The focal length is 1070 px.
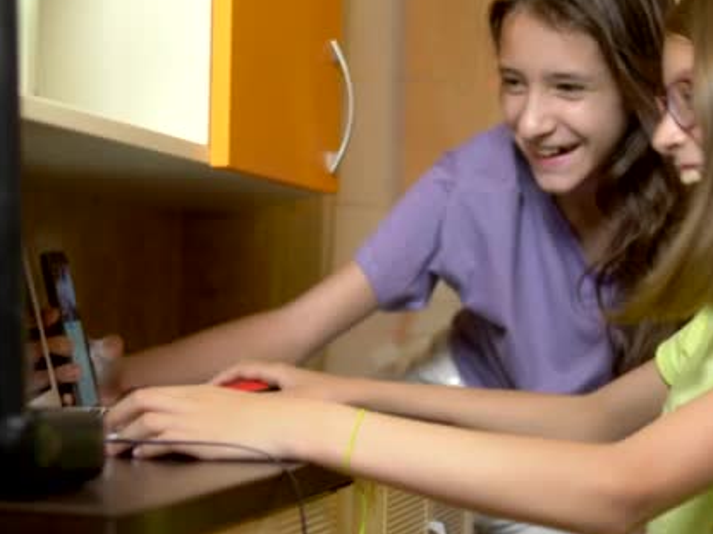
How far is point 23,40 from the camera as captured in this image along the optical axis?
1.06 meters

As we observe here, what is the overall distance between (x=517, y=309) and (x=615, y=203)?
0.18 m

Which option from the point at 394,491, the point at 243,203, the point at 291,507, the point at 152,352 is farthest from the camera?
the point at 243,203

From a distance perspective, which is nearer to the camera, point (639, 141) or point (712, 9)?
point (712, 9)

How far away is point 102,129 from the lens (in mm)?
873

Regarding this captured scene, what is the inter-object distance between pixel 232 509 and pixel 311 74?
0.74 meters

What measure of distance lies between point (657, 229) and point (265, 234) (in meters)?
0.64

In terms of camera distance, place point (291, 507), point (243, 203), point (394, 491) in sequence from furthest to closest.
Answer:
1. point (243, 203)
2. point (394, 491)
3. point (291, 507)

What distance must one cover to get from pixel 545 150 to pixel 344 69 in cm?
27

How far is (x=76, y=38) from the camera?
1.14 meters

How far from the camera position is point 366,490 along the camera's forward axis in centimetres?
83

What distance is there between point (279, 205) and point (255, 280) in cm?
13

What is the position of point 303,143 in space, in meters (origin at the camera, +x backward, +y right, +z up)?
(-1.24, -0.06, 0.14)

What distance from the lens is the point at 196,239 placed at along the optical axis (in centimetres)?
165

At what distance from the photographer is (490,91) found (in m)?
1.75

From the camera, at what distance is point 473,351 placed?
1.45m

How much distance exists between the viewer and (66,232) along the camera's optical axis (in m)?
1.31

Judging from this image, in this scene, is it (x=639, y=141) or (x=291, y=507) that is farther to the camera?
(x=639, y=141)

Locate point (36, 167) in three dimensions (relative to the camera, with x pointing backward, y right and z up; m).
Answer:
(-1.07, -0.31, 0.10)

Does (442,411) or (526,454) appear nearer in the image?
(526,454)

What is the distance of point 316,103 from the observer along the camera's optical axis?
127 centimetres

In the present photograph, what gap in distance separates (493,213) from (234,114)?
16.5 inches

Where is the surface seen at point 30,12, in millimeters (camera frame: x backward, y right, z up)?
(-1078, -325, 253)
